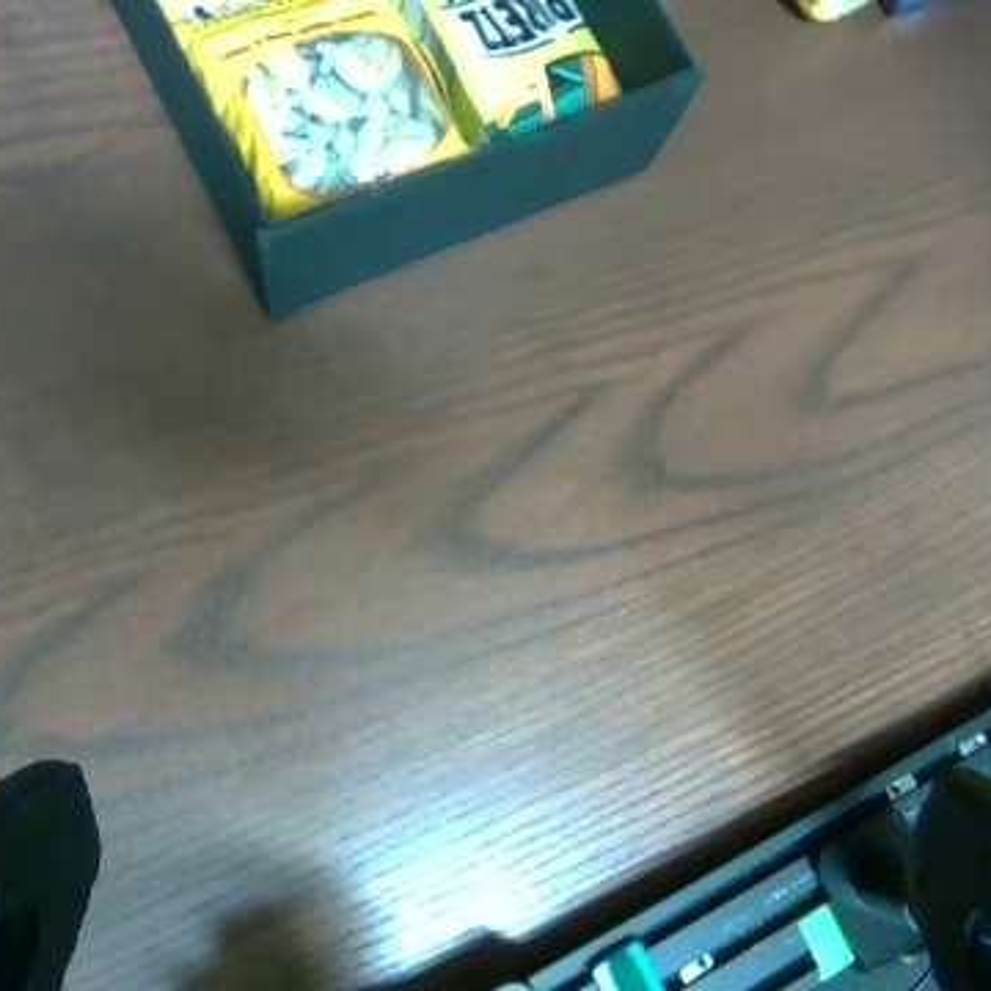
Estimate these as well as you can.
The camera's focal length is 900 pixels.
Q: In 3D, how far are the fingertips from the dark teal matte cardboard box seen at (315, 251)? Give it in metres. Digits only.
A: 0.300
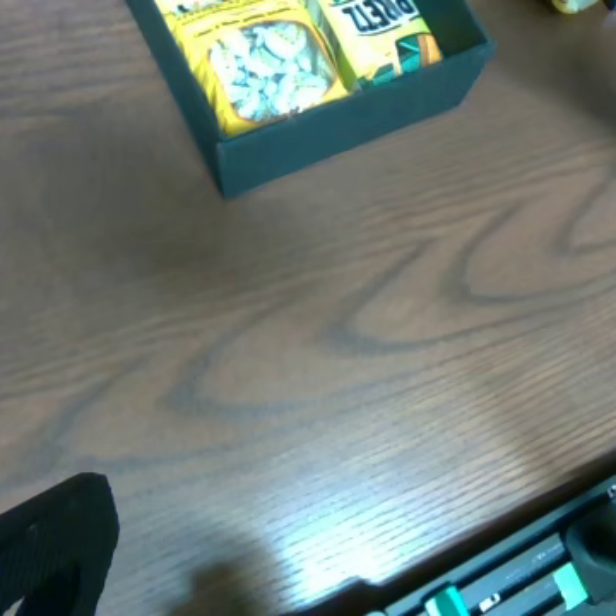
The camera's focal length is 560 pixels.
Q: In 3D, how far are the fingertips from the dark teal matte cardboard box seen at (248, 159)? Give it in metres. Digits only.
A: 0.302
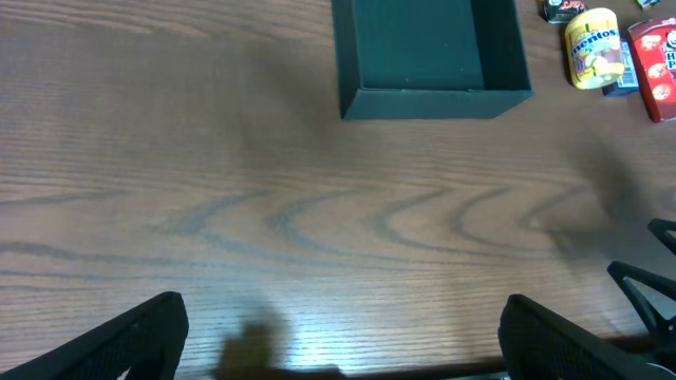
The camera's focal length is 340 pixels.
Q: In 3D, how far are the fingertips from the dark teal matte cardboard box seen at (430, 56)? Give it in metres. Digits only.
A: 0.423
